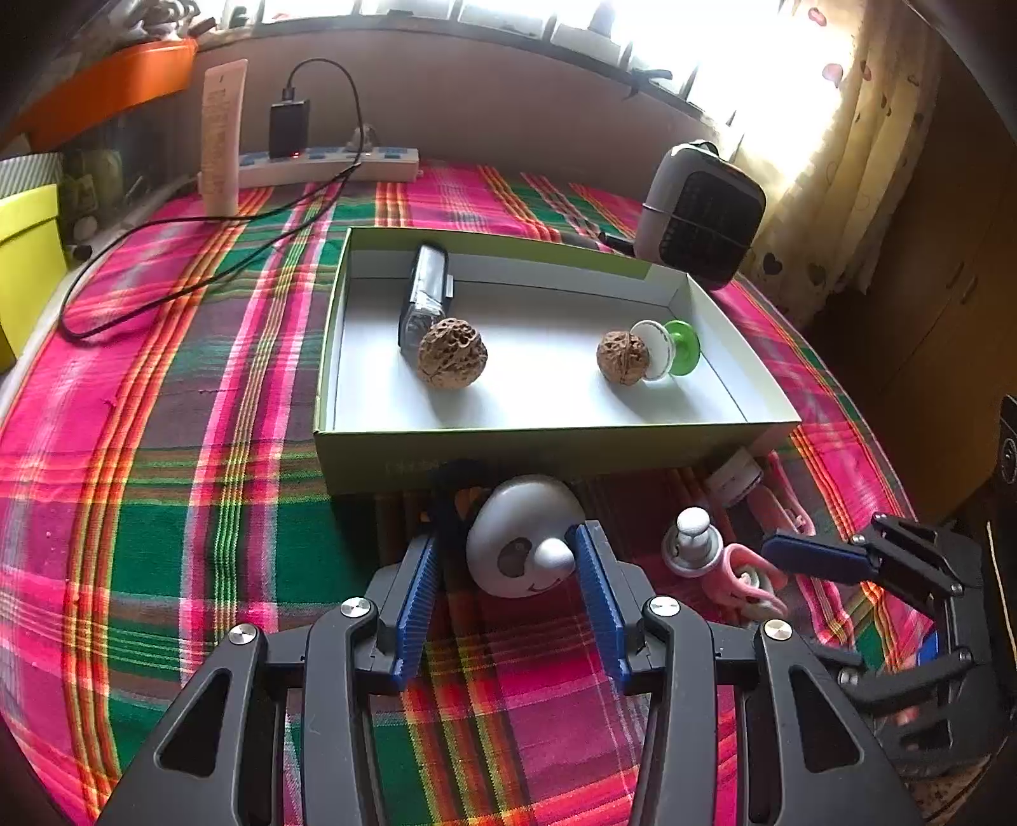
How much is the width of the white panda-faced egg toy? In mm, please.
30 mm wide.
What's the depth of the plaid cloth in this frame? In mm, please.
106 mm or so.
